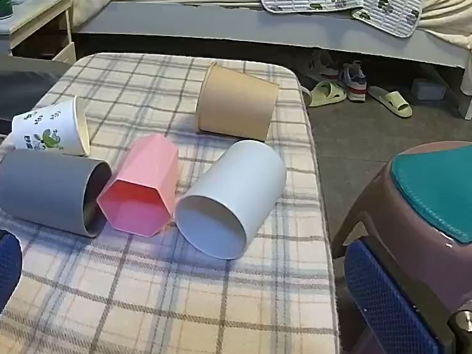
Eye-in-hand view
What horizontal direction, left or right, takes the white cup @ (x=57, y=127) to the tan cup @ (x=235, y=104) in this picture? right
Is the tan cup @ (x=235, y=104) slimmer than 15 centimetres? Yep.
